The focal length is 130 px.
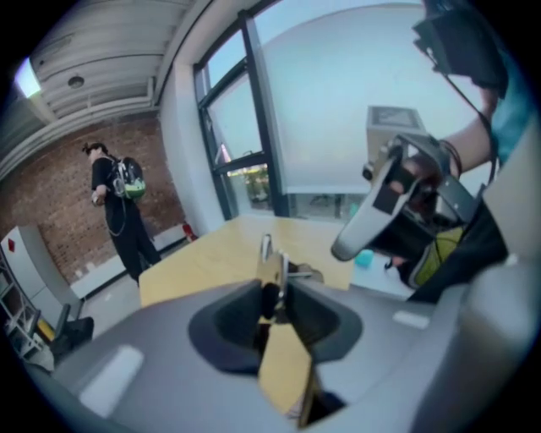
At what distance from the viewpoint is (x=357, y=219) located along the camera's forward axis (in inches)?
4.06

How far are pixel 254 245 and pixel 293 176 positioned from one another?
71.9 cm

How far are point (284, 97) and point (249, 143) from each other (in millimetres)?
528

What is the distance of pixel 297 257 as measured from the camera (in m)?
0.351

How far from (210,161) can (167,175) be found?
1338 mm

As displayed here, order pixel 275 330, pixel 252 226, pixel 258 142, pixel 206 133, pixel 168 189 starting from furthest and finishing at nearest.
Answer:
1. pixel 168 189
2. pixel 206 133
3. pixel 258 142
4. pixel 252 226
5. pixel 275 330

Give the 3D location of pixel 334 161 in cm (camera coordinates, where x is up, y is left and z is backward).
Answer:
(35.5, -40.6, -74.5)

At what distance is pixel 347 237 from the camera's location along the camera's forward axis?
0.106 meters

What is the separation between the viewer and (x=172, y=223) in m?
2.142

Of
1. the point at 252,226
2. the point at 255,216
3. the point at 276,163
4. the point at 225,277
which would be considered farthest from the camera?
the point at 276,163

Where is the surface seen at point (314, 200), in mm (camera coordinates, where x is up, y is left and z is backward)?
(128, -353, -1012)

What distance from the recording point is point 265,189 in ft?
4.275

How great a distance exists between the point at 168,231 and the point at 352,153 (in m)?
2.901

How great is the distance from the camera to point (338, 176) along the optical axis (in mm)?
768

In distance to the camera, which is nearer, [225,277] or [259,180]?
[225,277]

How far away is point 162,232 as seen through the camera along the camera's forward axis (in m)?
1.990

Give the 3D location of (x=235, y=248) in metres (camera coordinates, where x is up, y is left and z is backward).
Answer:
(-0.117, 0.133, -0.450)

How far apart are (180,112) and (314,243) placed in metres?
1.892

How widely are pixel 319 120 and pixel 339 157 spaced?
27.8cm

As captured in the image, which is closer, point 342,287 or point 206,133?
point 342,287

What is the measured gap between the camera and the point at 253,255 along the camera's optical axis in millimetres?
392

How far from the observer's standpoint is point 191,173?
1307 mm

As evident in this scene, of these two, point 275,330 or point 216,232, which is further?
point 216,232
